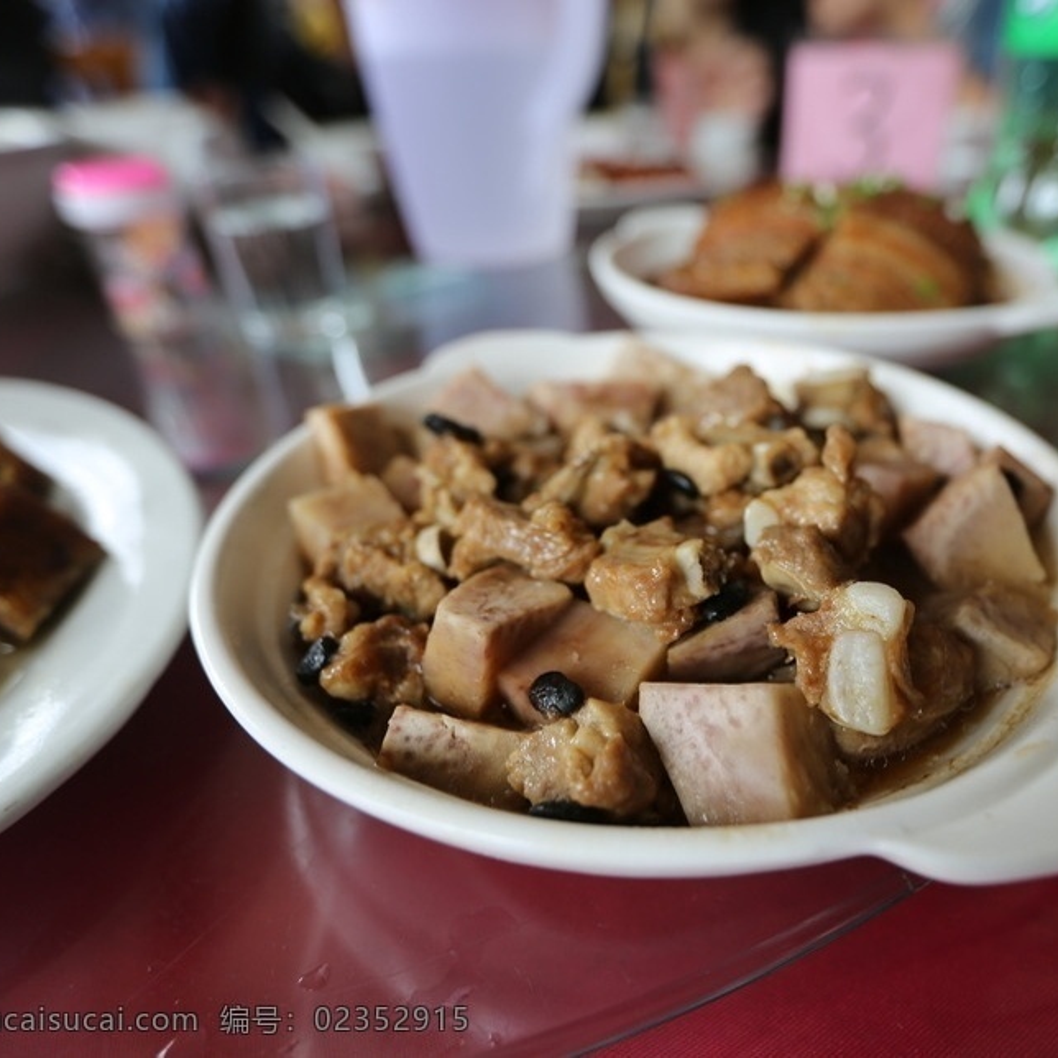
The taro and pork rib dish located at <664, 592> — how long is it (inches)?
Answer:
Roughly 7.2 inches
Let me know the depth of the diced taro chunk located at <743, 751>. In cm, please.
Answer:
Roughly 20.1 centimeters
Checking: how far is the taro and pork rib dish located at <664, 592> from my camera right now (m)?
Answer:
Roughly 0.228 meters
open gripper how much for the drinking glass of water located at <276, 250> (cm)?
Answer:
Roughly 6.5 centimeters
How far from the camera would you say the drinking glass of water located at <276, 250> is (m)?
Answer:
Roughly 0.493 meters
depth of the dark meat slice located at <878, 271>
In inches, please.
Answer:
Roughly 15.2 inches
